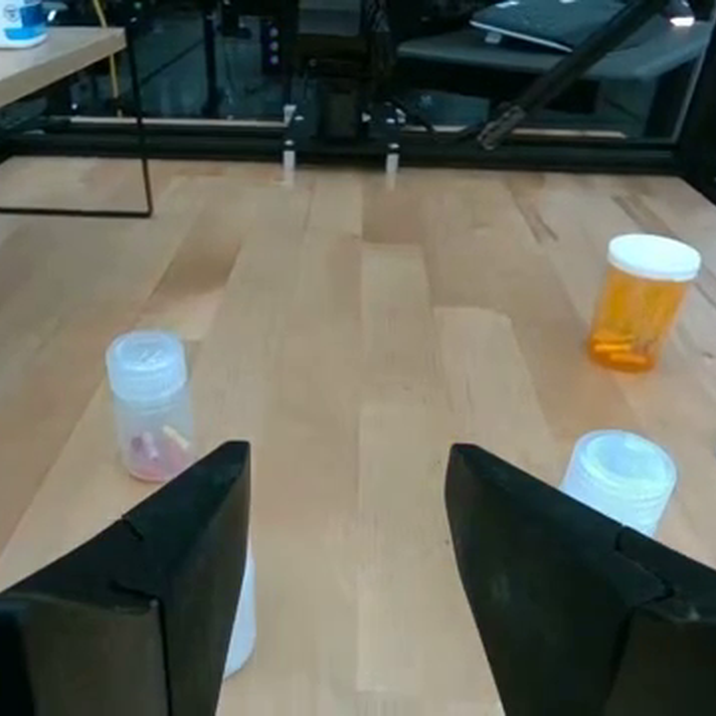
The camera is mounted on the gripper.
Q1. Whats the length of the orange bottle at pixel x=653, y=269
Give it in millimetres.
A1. Along its longest axis, the orange bottle at pixel x=653, y=269 measures 74 mm.

